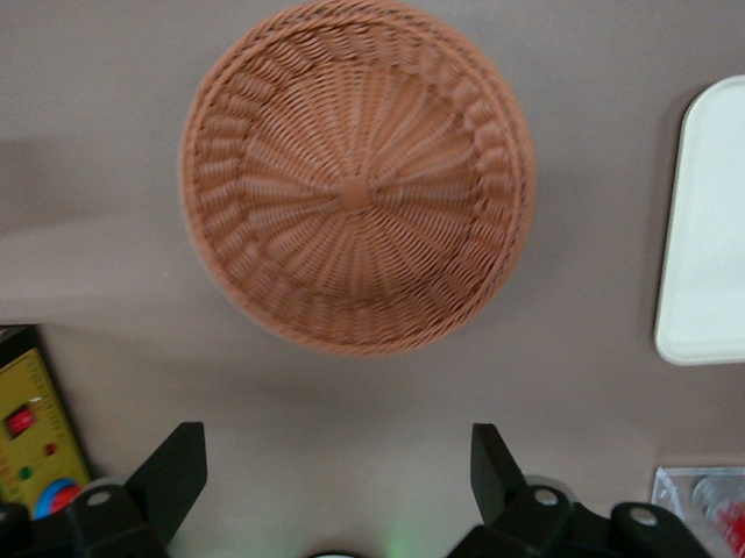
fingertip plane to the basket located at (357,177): 26.4 centimetres
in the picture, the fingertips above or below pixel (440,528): above
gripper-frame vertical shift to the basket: up 10.7 centimetres
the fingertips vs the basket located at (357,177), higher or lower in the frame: lower
